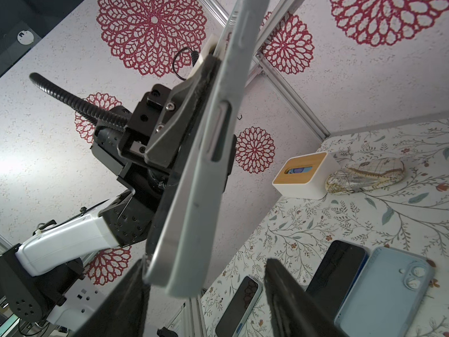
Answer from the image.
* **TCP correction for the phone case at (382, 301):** 0.26 m to the right and 0.21 m down.
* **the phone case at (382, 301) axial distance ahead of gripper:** 0.10 m.
